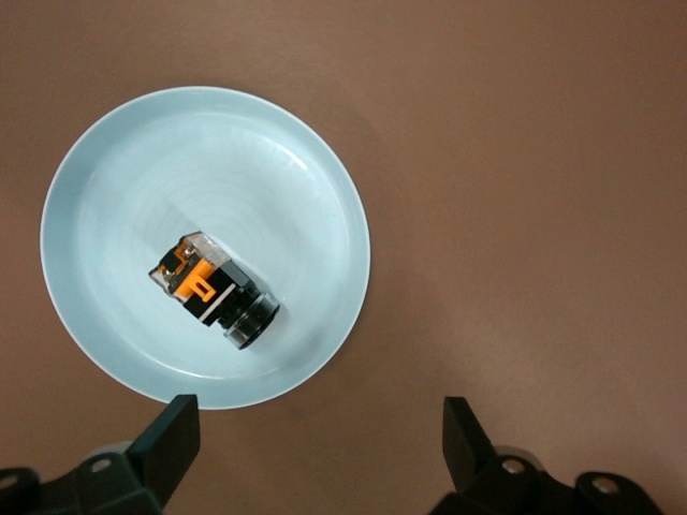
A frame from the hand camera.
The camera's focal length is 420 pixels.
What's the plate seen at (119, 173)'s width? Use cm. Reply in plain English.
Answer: In reality, the plate seen at (119, 173) is 18.4 centimeters wide.
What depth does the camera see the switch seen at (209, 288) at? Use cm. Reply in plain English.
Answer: Relative to the camera, the switch seen at (209, 288) sits at a depth of 22.1 centimeters.
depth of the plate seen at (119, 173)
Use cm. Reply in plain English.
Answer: Seen from the camera, the plate seen at (119, 173) lies at a depth of 24.1 centimeters.
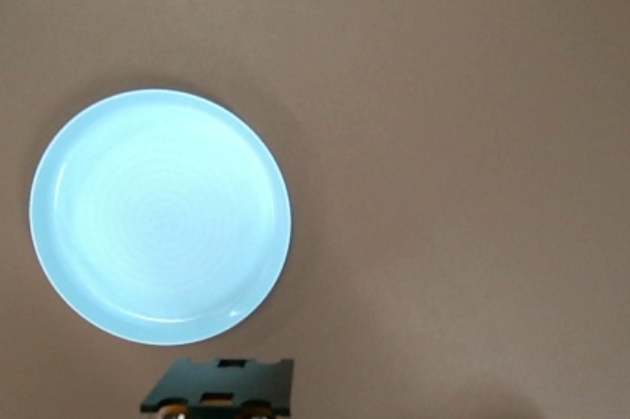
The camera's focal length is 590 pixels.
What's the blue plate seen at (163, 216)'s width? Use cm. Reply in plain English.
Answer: In reality, the blue plate seen at (163, 216) is 18.6 centimeters wide.
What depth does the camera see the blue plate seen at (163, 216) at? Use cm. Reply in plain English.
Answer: Relative to the camera, the blue plate seen at (163, 216) sits at a depth of 43.7 centimeters.
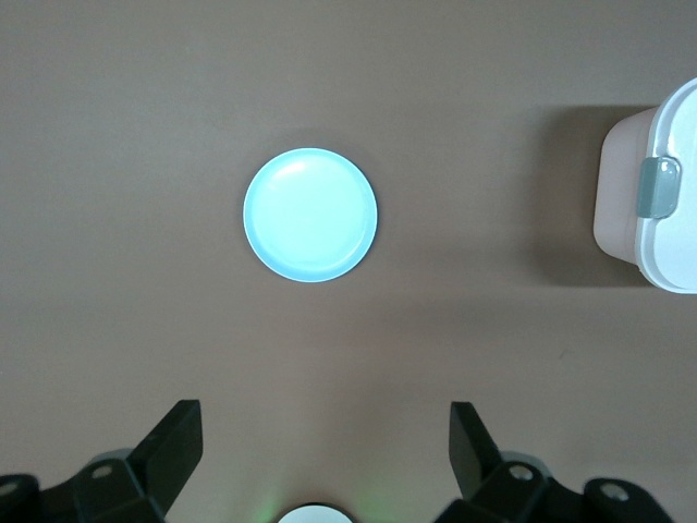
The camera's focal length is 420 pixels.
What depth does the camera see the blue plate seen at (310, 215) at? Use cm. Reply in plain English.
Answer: Relative to the camera, the blue plate seen at (310, 215) sits at a depth of 60.1 centimeters.
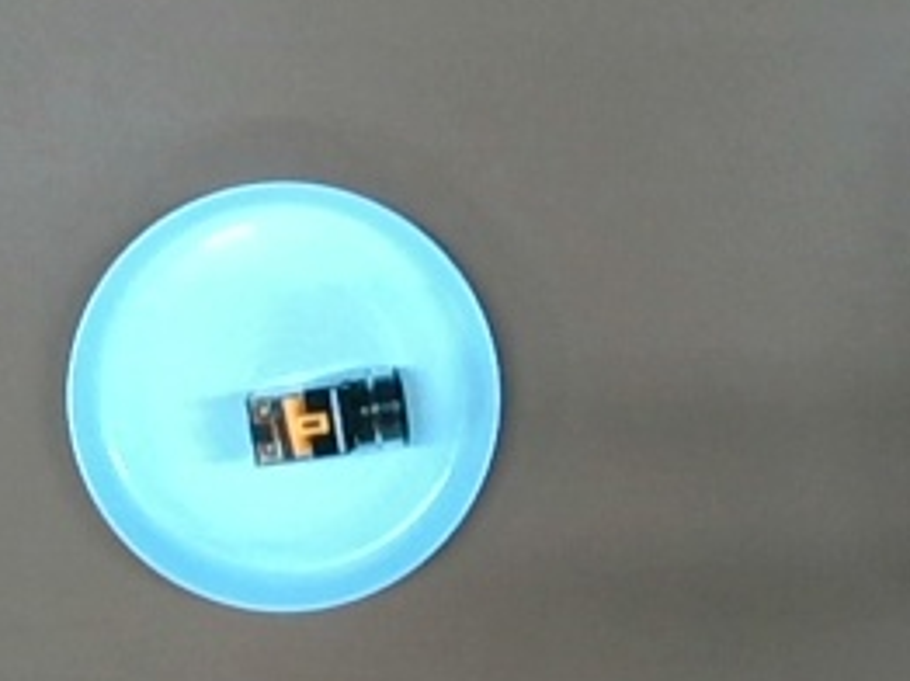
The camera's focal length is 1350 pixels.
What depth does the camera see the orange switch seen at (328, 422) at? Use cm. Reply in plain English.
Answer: Relative to the camera, the orange switch seen at (328, 422) sits at a depth of 56.3 centimeters.
